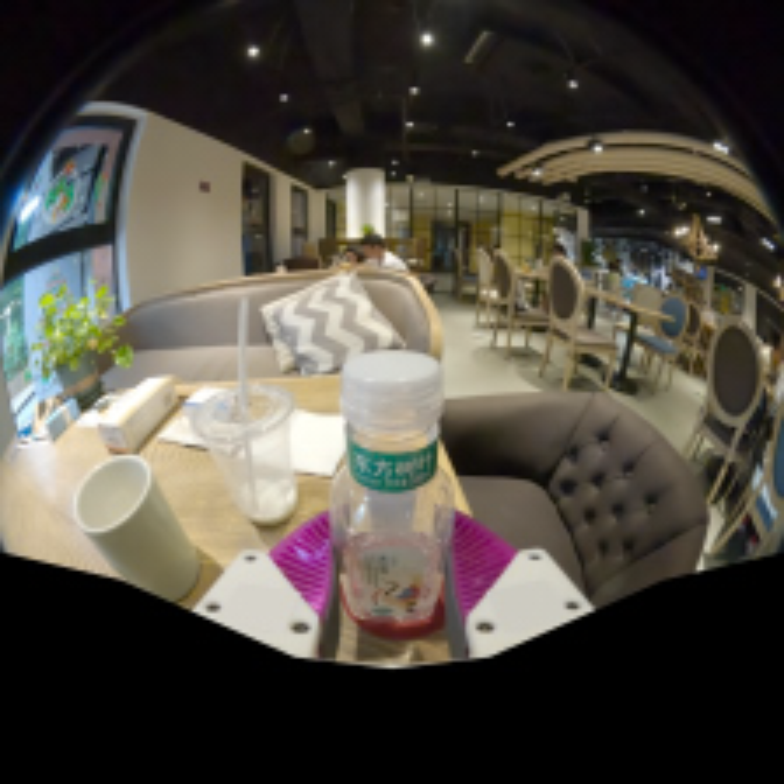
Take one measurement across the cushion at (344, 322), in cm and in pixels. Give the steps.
Real size ≈ 35.2 cm
Edges: (293, 349), (374, 308)
Size in the image = √((374 − 293)² + (349 − 308)²) = 91 px
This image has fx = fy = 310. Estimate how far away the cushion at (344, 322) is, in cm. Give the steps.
Depth = focal length × real size ÷ size in the image = 310 × 35.2 ÷ 91 = 119.9 cm
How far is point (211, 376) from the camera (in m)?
1.045
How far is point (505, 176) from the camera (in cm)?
459.5
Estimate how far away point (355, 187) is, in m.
4.218
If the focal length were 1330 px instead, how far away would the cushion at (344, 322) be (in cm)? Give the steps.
Depth = focal length × real size ÷ size in the image = 1330 × 35.2 ÷ 91 = 514.5 cm
